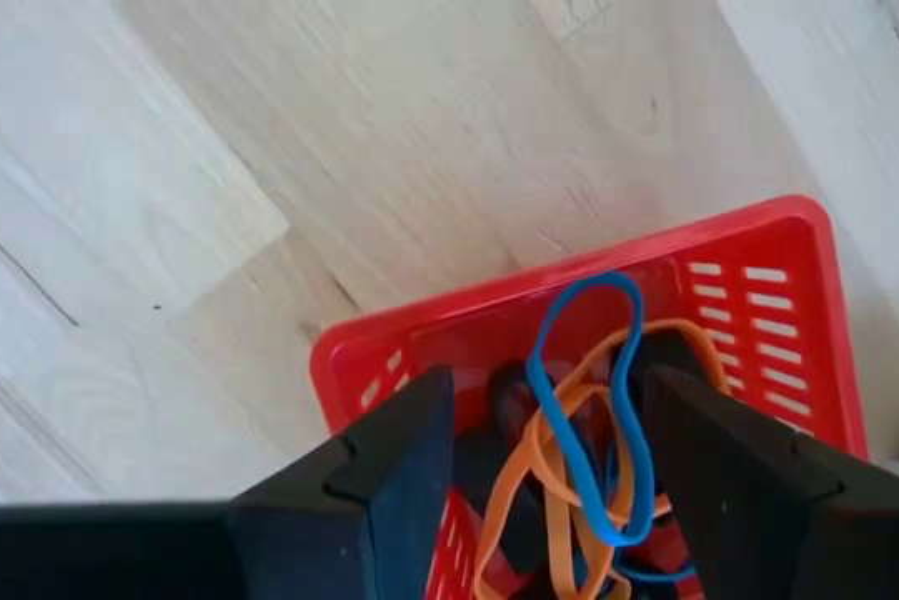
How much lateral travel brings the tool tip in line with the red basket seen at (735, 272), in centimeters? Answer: right: 5.1 centimeters
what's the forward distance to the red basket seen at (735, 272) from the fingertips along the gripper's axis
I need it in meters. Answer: 0.042 meters
